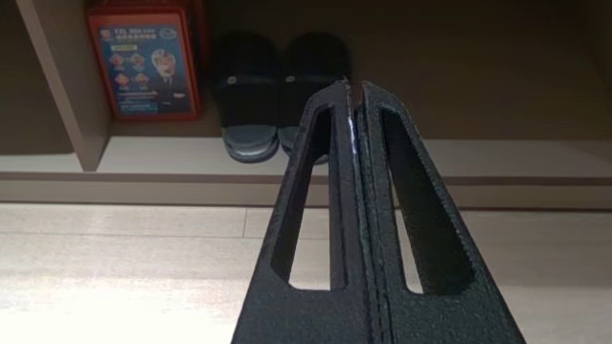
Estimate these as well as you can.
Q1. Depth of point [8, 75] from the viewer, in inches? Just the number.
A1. 40.8

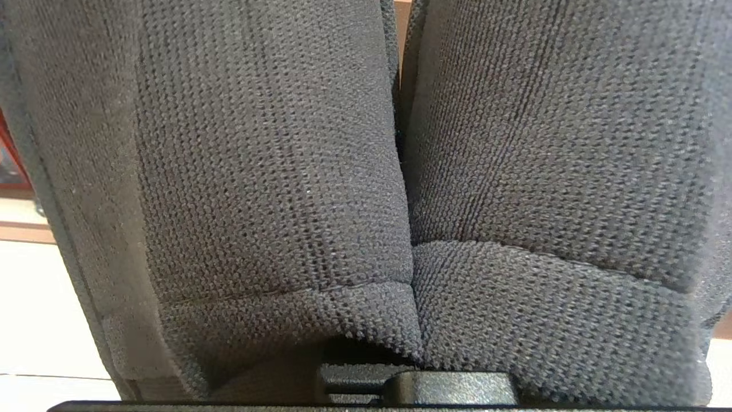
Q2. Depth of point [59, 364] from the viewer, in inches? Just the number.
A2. 27.4

